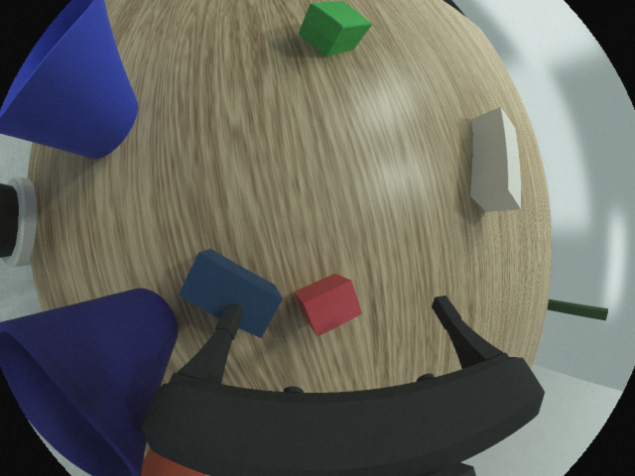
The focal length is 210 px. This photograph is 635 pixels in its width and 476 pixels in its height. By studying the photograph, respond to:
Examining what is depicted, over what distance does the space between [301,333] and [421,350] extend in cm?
13.9

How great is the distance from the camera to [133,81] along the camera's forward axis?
9.8 cm

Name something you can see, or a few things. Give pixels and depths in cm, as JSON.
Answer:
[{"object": "block", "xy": [328, 303], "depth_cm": 12.5}, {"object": "cup", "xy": [130, 350], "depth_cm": 5.3}]

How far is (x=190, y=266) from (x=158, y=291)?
0.032 m

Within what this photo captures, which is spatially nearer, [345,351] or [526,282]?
[345,351]

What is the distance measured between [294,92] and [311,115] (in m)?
0.026

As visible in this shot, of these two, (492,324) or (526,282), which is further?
(526,282)

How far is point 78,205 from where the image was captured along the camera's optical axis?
90 millimetres

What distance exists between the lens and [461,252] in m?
0.204

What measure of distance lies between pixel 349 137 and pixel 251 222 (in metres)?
0.102

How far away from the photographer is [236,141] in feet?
0.432

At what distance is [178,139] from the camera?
11.8cm

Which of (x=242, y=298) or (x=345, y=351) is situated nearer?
(x=242, y=298)

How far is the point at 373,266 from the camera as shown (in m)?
0.165

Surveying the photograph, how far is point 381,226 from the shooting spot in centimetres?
16.7

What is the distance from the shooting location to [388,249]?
0.170 meters

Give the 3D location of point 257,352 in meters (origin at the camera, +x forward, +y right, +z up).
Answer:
(0.137, -0.044, -0.084)

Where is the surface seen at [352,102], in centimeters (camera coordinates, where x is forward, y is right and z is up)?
(16.0, 3.1, 11.9)
